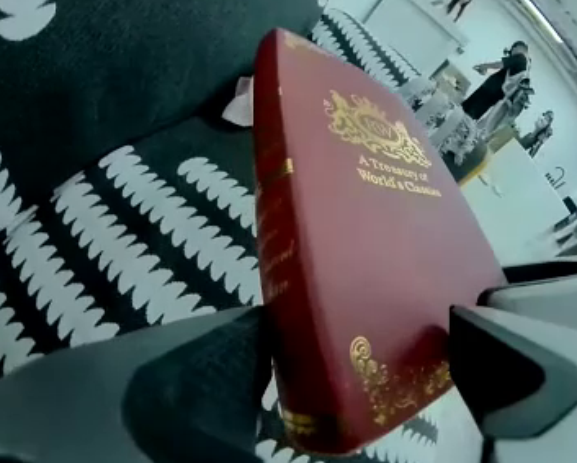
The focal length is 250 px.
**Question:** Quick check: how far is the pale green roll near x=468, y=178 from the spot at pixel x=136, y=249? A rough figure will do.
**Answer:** not in frame

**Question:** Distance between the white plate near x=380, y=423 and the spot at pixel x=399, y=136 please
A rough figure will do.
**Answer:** white plate not visible

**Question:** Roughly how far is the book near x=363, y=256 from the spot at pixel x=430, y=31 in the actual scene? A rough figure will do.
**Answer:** about 135 cm

